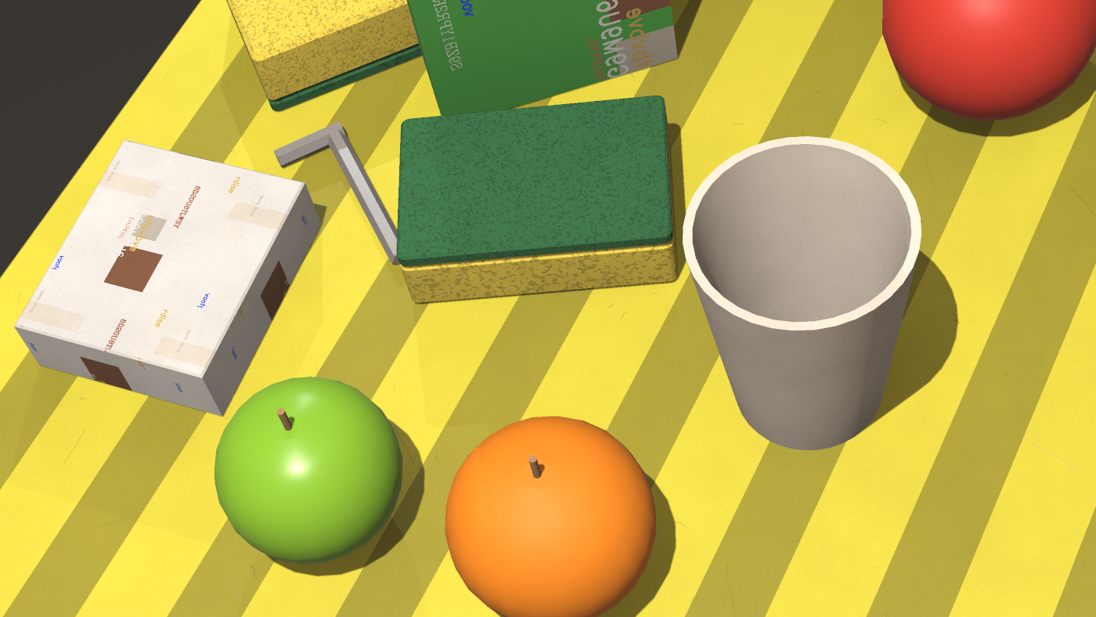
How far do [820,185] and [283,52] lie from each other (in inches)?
9.04

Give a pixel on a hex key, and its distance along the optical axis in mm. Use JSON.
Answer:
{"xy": [352, 175], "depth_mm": 759}

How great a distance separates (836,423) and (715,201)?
0.284ft

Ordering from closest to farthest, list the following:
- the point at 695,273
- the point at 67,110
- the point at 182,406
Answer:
the point at 695,273, the point at 182,406, the point at 67,110

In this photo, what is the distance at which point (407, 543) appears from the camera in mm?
678

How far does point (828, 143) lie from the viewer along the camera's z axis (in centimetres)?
63.1

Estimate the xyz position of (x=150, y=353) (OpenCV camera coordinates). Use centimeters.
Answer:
(-13.8, 1.6, 70.0)

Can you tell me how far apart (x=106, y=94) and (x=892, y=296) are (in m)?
1.25

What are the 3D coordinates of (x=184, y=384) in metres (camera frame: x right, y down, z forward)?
(-0.127, 0.027, 0.703)

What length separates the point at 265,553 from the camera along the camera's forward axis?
65.7 centimetres

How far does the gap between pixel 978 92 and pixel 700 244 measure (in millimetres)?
137

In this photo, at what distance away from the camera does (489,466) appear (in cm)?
62.2

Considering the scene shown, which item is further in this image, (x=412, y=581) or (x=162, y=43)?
(x=162, y=43)

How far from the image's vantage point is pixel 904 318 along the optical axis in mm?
700

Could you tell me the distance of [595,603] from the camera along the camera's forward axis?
0.62 m

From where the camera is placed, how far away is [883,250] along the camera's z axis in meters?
0.65

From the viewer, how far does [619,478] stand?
0.62m

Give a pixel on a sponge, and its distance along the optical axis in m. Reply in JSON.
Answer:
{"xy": [536, 200], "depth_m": 0.711}

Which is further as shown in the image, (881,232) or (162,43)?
(162,43)
